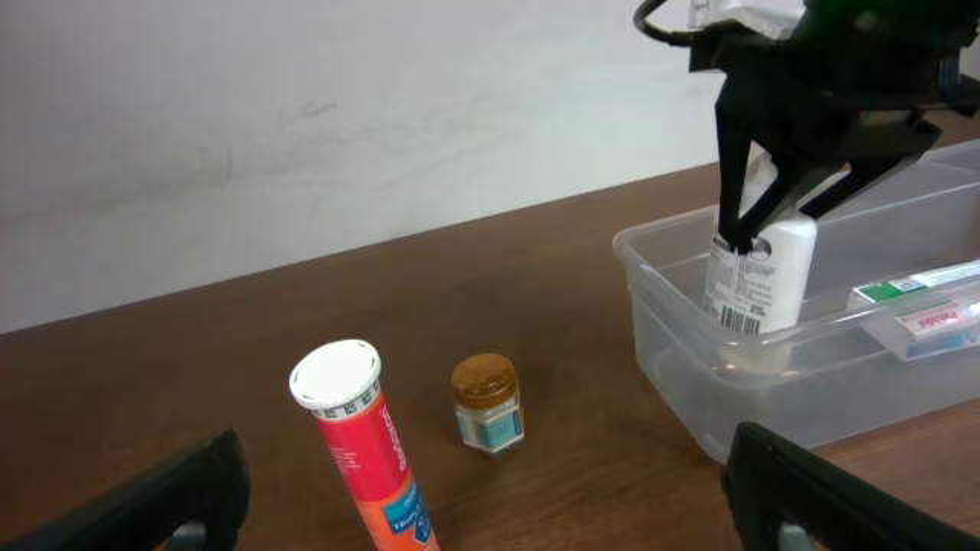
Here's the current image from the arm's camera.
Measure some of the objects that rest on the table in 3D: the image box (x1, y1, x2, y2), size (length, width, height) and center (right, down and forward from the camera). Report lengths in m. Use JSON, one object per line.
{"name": "small jar with brown lid", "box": [452, 354, 525, 455], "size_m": [0.038, 0.029, 0.055], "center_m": [-0.001, 0.083, 0.303]}

